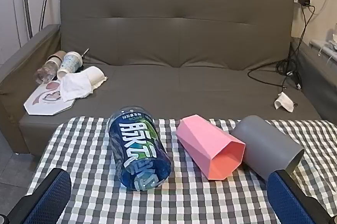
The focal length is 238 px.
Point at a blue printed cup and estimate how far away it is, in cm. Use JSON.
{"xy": [138, 153], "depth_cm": 27.3}
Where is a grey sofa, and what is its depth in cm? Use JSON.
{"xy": [178, 40], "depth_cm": 107.9}
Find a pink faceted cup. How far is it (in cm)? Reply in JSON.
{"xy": [211, 152], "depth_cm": 29.2}
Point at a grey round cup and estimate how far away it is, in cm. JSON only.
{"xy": [268, 145], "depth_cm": 30.1}
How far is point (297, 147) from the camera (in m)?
0.284
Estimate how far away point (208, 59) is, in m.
1.114
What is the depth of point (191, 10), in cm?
103.1
